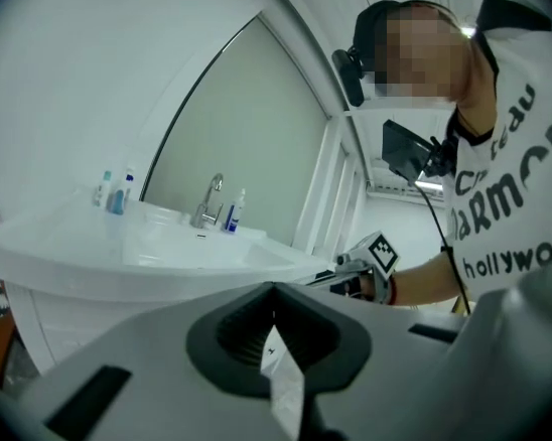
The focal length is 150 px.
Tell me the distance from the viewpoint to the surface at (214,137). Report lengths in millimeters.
787 mm
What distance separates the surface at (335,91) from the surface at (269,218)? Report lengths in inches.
69.0 in
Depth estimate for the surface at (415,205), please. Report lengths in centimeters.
300.3 cm
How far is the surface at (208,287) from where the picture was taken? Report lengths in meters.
0.250 m
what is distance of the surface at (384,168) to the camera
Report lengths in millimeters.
2609 mm
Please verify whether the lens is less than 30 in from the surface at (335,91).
nope
